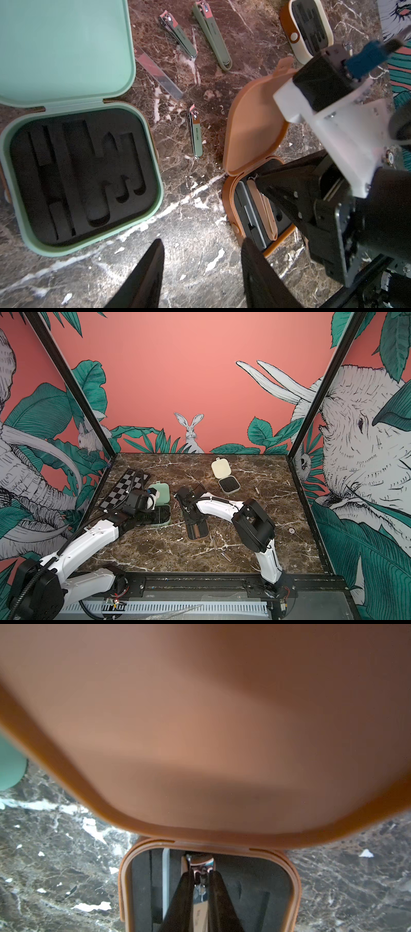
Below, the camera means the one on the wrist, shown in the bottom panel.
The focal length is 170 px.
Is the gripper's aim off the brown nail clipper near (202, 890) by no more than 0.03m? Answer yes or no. Yes.
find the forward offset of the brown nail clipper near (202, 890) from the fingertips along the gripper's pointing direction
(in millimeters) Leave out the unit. 7
